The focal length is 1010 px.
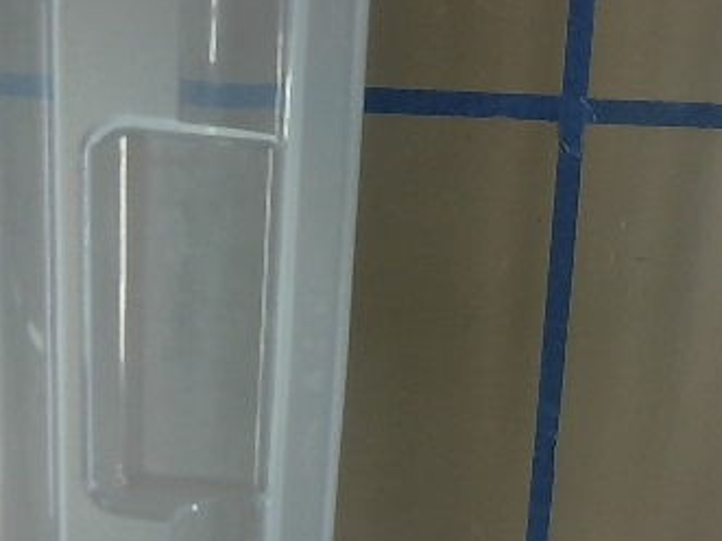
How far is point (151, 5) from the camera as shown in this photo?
38.1cm

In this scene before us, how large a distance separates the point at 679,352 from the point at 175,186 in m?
0.215

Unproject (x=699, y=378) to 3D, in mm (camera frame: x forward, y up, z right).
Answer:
(421, -47, 144)

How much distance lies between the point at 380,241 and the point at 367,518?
0.417 ft

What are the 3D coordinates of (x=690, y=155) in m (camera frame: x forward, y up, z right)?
(0.388, 0.045, 0.131)

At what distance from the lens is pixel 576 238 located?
403 millimetres

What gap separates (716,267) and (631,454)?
3.62 inches

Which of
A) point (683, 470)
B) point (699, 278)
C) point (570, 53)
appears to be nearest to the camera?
point (570, 53)

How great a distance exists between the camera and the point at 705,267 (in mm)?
404

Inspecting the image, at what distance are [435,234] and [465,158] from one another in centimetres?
3.4

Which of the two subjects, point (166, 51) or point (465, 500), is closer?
point (166, 51)

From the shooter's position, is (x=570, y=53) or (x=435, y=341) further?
(x=435, y=341)

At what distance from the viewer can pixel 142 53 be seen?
0.387m

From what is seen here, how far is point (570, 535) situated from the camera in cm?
45.0

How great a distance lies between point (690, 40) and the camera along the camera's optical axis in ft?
1.223

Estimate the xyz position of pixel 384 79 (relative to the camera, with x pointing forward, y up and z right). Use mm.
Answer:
(385, 73, 9)

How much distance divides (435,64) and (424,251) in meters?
0.076

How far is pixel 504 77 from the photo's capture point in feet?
1.253

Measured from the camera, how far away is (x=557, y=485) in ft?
1.449

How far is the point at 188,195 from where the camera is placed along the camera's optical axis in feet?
1.252

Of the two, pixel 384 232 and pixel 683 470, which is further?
pixel 683 470

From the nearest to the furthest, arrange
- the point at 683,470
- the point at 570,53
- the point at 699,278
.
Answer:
the point at 570,53 → the point at 699,278 → the point at 683,470

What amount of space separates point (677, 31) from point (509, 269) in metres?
0.116
